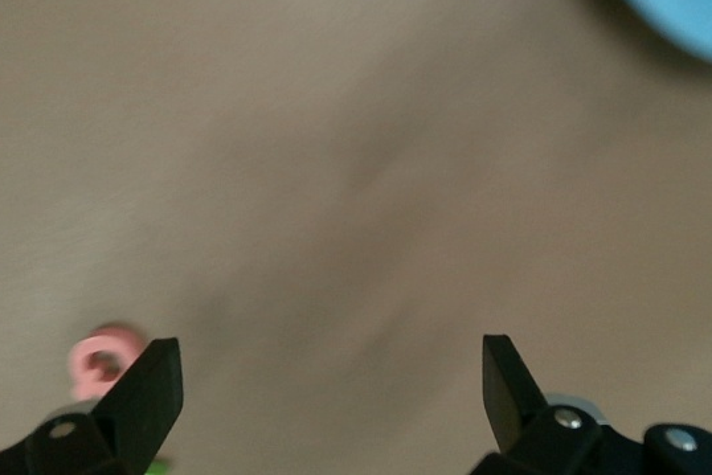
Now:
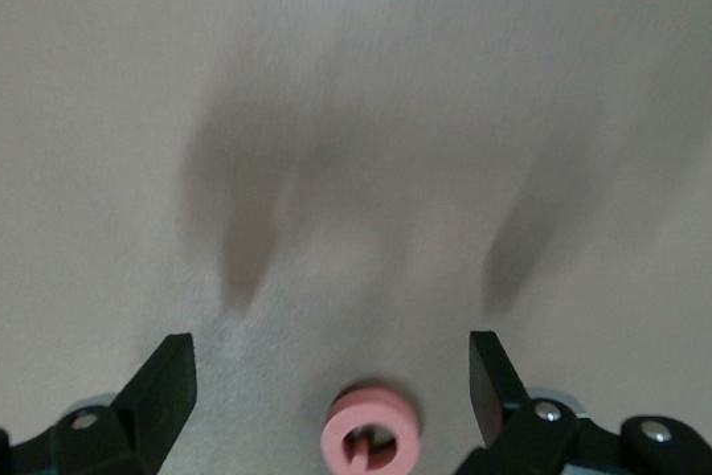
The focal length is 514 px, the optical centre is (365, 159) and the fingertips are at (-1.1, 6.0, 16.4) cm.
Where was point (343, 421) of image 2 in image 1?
[91, 344]
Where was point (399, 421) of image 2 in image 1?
[128, 353]
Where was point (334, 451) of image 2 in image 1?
[77, 361]
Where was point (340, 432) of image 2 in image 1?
[86, 350]
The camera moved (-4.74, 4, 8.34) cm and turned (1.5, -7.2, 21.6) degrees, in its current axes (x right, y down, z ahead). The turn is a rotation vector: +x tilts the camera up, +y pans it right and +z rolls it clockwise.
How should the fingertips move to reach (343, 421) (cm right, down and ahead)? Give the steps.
Match in image 1: (91, 344)
Lens distortion: small
Corrected for the turn = (91, 344) rotated by (-1.5, 7.2, -21.6) degrees = (250, 423)
Shift in x = 250 - 343 = -93 px
Pixels from centre = 250 - 365 = -115 px
Depth = (focal length * move right - pixels from centre * move ahead) / shift = (514 * (-4.74) - (-115) * 8.34) / (-93) = (-2436.36 - (-959.1)) / (-93) = -1477.26 / (-93) = 15.9 cm
Right of the camera = (x - centre x) * depth / focal length = (343 - 365) * 15.9 / 514 = -0.7 cm
Down from the camera = (y - centre y) * depth / focal length = (421 - 159) * 15.9 / 514 = 8.1 cm
Offset = (right, down, depth) - fingertips = (-0.7, 8.1, 15.9) - (-1.1, 6.0, 16.4) = (0.4, 2.1, -0.5) cm
Between the fingers? no
